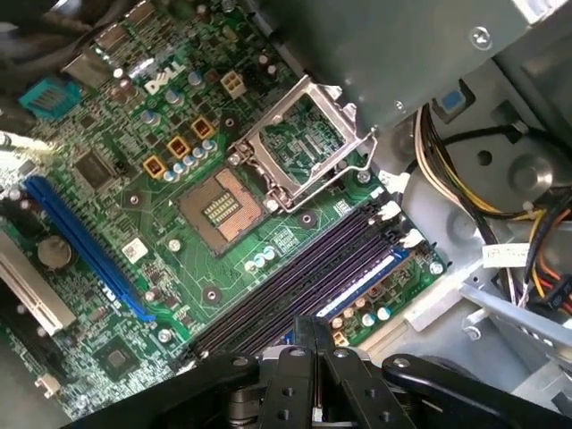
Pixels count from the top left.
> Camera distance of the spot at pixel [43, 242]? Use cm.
20.9
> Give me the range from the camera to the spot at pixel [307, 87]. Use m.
0.191
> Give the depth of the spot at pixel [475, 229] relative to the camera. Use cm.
22.8
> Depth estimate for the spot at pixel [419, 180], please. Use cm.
22.5
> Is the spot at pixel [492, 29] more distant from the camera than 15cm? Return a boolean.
False
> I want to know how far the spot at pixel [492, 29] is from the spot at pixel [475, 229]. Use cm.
17.1
